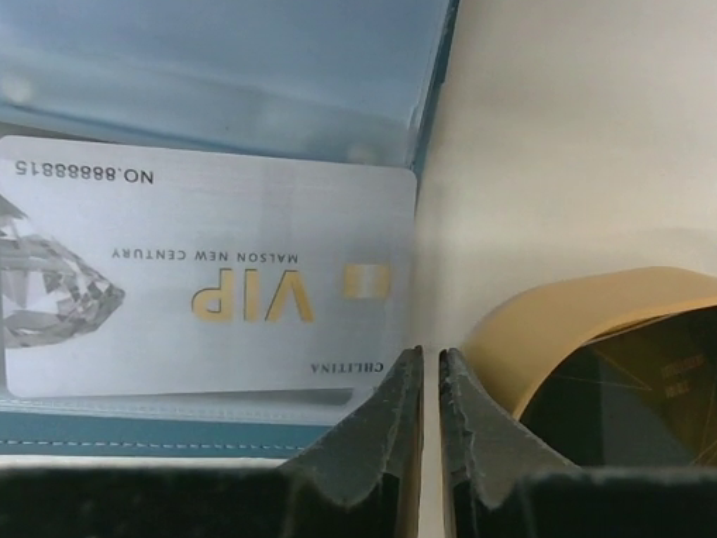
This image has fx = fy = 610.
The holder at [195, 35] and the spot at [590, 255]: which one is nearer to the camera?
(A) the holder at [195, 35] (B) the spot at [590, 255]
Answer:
A
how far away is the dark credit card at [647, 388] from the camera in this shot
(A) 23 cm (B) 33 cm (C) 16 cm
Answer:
C
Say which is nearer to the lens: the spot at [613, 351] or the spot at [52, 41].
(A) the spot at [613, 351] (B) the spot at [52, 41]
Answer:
B
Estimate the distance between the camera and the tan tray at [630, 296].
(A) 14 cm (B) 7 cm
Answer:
A
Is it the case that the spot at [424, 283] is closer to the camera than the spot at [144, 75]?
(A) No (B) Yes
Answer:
A
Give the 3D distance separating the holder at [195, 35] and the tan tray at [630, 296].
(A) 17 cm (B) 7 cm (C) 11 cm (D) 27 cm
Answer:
C
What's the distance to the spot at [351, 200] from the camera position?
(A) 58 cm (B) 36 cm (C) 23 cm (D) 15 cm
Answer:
D
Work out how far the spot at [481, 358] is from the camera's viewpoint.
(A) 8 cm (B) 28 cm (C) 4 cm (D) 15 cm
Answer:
D
